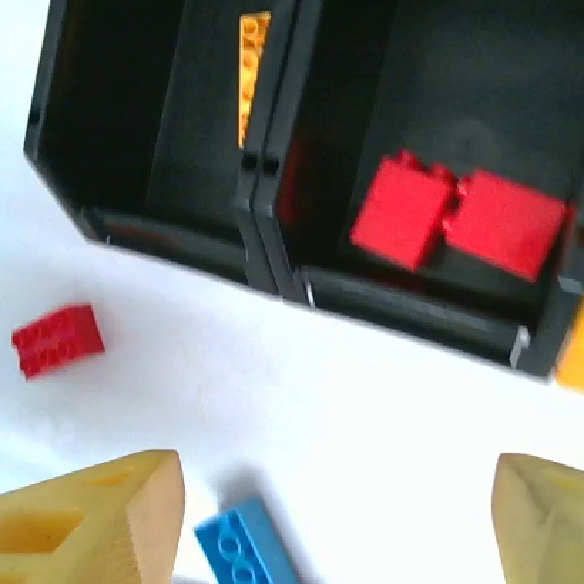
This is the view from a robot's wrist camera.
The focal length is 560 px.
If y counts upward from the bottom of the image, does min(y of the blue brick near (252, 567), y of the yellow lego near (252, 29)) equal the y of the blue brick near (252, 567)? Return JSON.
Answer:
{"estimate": "yes"}
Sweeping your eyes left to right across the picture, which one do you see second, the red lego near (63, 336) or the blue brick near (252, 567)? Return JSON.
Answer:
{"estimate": "the blue brick"}
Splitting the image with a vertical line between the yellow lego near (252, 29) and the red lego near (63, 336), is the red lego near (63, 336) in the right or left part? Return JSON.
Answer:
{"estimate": "left"}
